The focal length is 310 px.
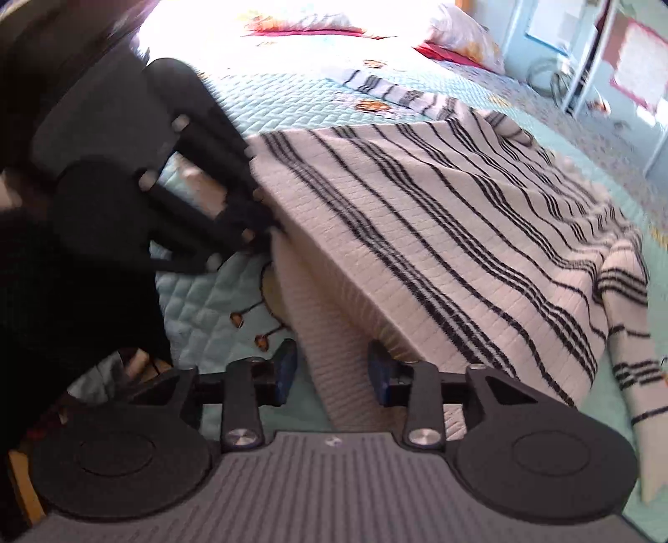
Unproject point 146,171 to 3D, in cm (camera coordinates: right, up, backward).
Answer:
(-8.6, 4.6, -11.8)

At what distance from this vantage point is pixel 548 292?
20.5 centimetres

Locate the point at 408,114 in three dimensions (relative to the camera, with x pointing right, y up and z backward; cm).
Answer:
(12.3, 26.3, -46.4)

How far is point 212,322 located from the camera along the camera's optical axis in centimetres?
18.1

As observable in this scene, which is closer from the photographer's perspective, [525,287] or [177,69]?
[177,69]

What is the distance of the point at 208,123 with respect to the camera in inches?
5.81

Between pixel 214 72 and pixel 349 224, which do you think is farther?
pixel 214 72

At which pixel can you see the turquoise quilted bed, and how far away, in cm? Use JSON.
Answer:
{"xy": [292, 96], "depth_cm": 44.3}

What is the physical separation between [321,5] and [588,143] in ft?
3.38

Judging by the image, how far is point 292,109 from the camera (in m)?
0.40

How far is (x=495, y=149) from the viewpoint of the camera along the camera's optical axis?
398 millimetres

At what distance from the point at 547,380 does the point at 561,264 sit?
5.75 inches

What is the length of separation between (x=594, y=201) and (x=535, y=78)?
2.29m

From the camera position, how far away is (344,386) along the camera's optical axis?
142 mm

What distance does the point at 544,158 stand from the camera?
1.399 ft

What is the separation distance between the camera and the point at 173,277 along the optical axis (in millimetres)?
200

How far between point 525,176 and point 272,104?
0.38m

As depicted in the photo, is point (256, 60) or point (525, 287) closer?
point (525, 287)
